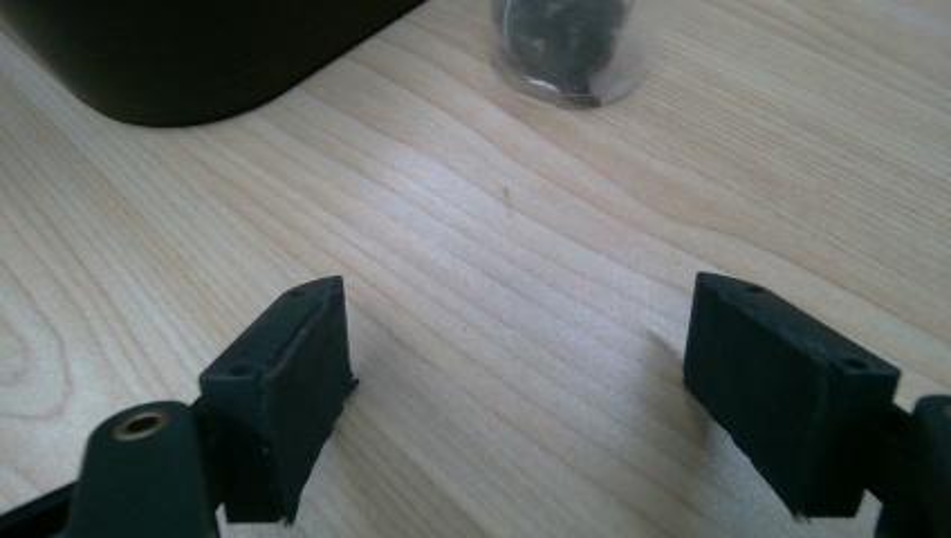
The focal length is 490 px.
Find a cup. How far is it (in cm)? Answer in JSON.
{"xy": [573, 43], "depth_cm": 12.9}
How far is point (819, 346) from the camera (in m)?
0.06
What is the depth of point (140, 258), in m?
0.12
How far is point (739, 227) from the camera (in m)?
0.12
